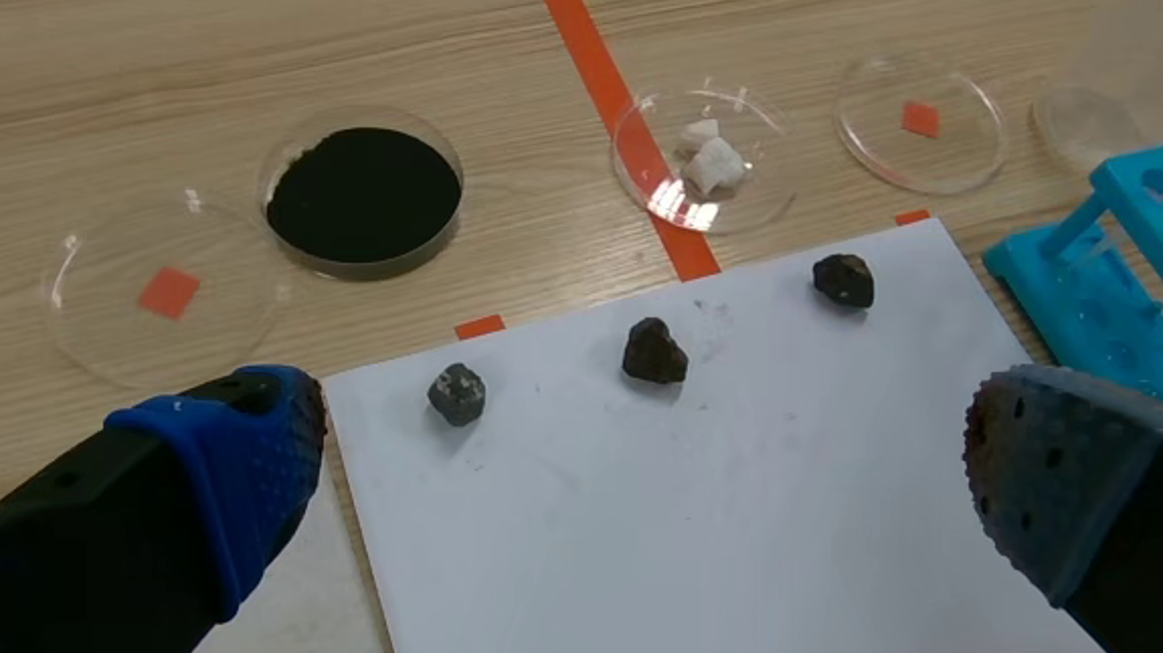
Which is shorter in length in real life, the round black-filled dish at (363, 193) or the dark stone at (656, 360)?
the dark stone

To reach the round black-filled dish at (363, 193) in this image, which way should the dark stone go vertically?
up

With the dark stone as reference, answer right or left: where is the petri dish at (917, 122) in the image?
right

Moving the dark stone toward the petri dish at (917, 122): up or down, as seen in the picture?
up

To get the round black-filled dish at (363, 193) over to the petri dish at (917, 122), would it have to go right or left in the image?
right

